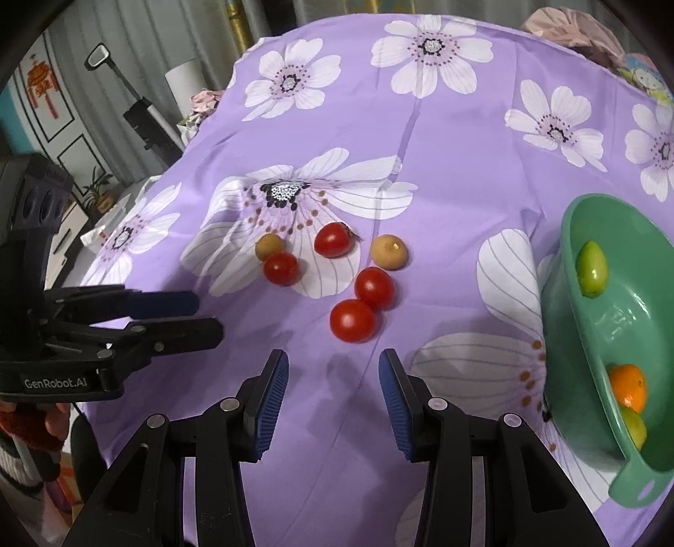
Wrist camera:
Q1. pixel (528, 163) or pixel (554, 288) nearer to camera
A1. Pixel (554, 288).

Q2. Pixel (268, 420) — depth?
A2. 3.2 inches.

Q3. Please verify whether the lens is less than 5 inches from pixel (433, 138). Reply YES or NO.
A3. NO.

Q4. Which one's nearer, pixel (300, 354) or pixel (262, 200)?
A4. Pixel (300, 354).

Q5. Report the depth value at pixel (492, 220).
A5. 6.8 inches.

